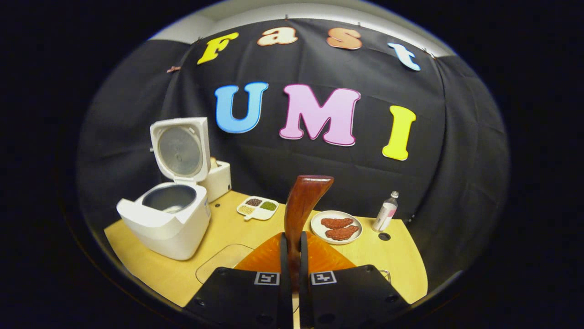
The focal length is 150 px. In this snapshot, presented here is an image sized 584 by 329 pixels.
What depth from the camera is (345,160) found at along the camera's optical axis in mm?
657

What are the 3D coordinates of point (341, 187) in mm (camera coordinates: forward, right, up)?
(689, 240, -107)

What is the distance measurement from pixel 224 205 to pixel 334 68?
927 millimetres

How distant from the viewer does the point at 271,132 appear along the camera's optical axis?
0.696 m

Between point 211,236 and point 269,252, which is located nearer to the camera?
point 269,252

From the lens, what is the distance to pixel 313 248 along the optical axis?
0.328 ft

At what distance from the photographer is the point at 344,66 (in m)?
0.547

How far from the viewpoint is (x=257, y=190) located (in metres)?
0.806

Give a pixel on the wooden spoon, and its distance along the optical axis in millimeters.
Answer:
[301, 205], 108 millimeters

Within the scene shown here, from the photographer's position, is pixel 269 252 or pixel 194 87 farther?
pixel 194 87

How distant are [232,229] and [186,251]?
222 mm

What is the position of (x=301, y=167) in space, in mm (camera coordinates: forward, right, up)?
(709, 44, 0)

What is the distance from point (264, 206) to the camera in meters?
0.615

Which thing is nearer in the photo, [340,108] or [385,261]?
[385,261]

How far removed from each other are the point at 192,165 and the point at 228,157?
38.7 centimetres

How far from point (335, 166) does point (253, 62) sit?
0.792m

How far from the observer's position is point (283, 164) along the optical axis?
0.724 m

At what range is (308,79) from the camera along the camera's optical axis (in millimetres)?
596
